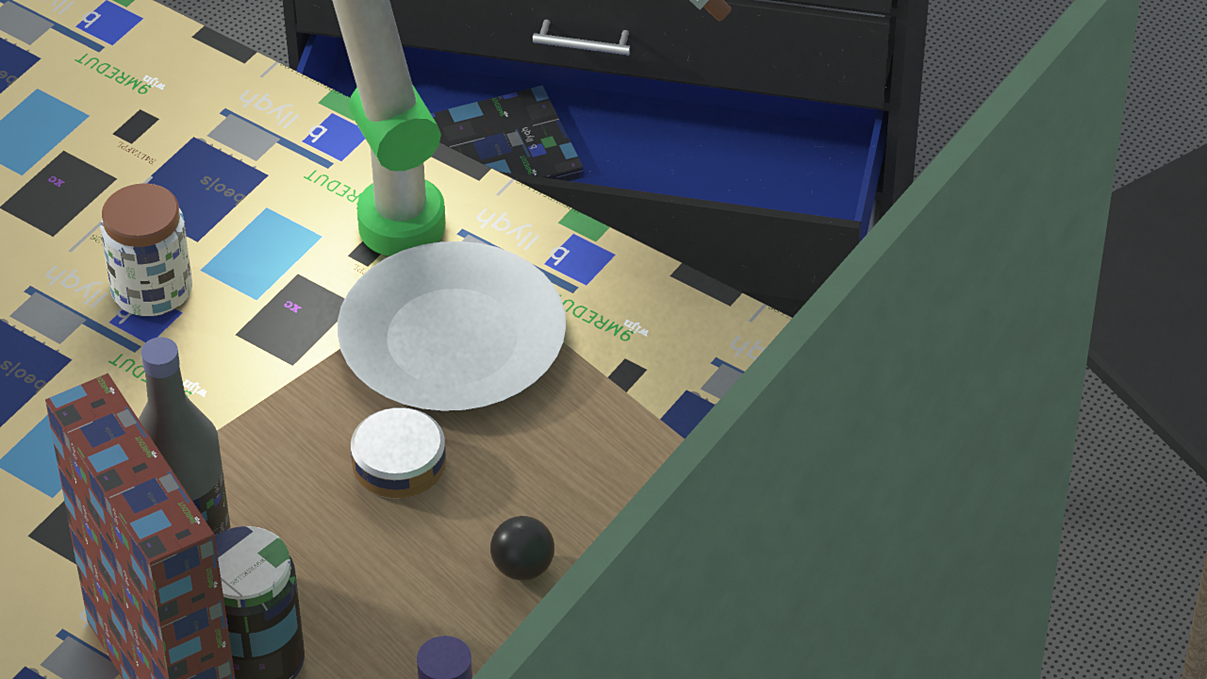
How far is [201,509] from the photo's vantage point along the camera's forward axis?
293.9 cm

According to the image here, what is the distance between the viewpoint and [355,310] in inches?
128.00

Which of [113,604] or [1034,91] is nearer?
[1034,91]

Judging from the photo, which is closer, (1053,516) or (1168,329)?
(1053,516)

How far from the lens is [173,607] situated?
2747 millimetres

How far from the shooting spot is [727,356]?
3.233 m

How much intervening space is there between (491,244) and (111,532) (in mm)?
669

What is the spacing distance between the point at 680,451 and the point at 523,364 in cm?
84.7

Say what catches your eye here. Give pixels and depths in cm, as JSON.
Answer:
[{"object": "jar", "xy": [260, 604], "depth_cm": 288.2}, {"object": "box", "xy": [138, 542], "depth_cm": 270.8}]

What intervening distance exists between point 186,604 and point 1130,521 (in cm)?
183.6

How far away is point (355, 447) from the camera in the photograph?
122.64 inches

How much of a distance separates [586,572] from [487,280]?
3.307 feet

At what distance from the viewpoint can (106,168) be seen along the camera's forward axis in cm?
340.4

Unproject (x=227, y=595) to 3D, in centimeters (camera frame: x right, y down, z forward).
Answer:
(-31.1, 21.2, 287.3)

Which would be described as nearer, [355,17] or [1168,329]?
[355,17]

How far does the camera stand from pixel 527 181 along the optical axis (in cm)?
406.7

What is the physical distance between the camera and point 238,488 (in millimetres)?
3129

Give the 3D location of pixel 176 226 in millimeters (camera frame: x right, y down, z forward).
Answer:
(-396, -104, 3213)
